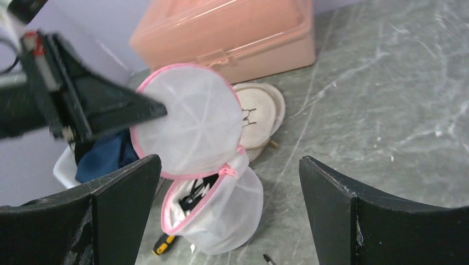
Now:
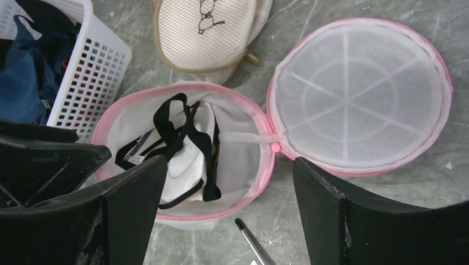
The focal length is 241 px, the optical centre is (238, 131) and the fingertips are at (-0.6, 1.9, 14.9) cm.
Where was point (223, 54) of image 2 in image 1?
[255, 140]
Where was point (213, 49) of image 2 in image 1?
[249, 137]
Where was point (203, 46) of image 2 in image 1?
[243, 135]
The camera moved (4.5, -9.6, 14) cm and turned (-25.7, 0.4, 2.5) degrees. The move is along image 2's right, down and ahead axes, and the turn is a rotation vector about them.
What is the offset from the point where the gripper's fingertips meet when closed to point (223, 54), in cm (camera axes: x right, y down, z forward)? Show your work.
Same point in image 1: (255, 140)
Lens distortion: small
Corrected for the turn = (255, 140) rotated by (25.7, -0.4, -2.5) degrees = (253, 25)
Parallax in x = 253 - 223 = 30 px
Pixels from centre = 253 - 238 = 15 px
Depth = (focal length * move right - pixels from centre * move ahead) / parallax = (241 * 4.5 - 15 * 14) / 30 = (1084.5 - 210) / 30 = 874.5 / 30 = 29.1 cm
Right of the camera = (x - centre x) * depth / focal length = (223 - 238) * 29.1 / 241 = -1.8 cm
Down from the camera = (y - centre y) * depth / focal length = (54 - 131) * 29.1 / 241 = -9.3 cm
From the fingertips = (right, down, depth) - fingertips = (-1.8, -9.3, 29.1) - (-0.6, 1.9, 14.9) = (-1.2, -11.2, 14.2) cm
Would the fingertips close on that exact spot? no
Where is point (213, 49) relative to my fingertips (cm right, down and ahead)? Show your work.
Same point in image 1: (249, 137)
Lens distortion: small
Corrected for the turn = (249, 137) rotated by (25.7, -0.4, -2.5) degrees = (246, 22)
Parallax in x = 246 - 213 = 33 px
Pixels from centre = 246 - 238 = 8 px
Depth = (focal length * move right - pixels from centre * move ahead) / parallax = (241 * 4.5 - 8 * 14) / 33 = (1084.5 - 112) / 33 = 972.5 / 33 = 29.5 cm
Right of the camera = (x - centre x) * depth / focal length = (213 - 238) * 29.5 / 241 = -3.1 cm
Down from the camera = (y - centre y) * depth / focal length = (49 - 131) * 29.5 / 241 = -10.0 cm
From the fingertips = (right, down, depth) - fingertips = (-3.1, -10.0, 29.5) - (-0.6, 1.9, 14.9) = (-2.5, -11.9, 14.6) cm
Would the fingertips close on that exact spot? no
